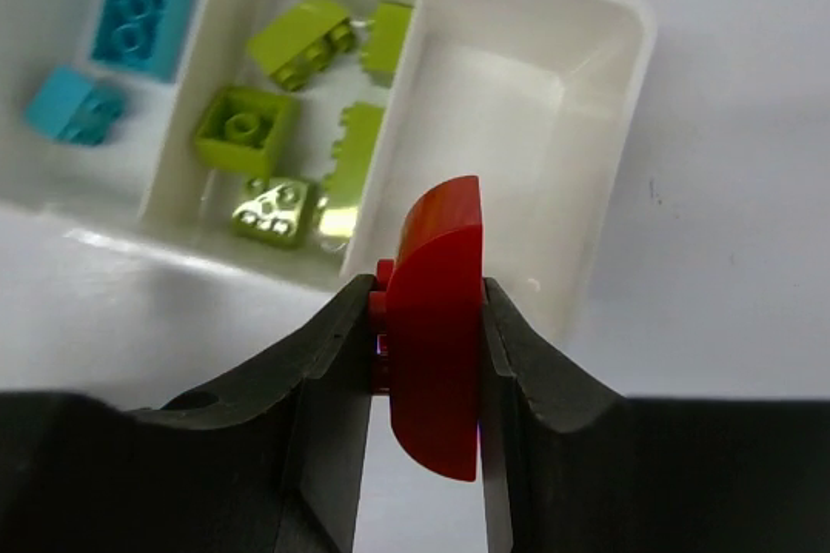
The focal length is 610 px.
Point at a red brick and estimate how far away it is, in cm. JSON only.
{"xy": [441, 358], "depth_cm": 12.6}
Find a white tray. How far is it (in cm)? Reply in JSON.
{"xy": [621, 13], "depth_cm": 22.6}
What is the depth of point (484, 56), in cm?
31.2
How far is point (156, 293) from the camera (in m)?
0.310
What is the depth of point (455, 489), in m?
0.312
